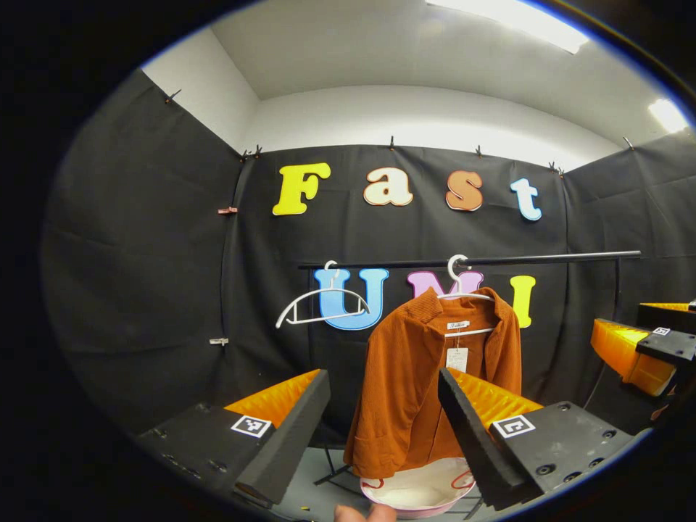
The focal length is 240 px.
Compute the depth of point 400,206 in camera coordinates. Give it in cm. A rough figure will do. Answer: Its depth is about 107 cm.
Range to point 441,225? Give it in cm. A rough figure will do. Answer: The camera is 103 cm from point 441,225.
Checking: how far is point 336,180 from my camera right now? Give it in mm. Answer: Around 1123 mm.
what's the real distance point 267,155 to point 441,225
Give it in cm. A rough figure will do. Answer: roughly 109 cm
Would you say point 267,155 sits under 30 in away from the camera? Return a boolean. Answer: false
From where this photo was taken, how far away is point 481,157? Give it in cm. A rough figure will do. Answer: It's about 105 cm away.
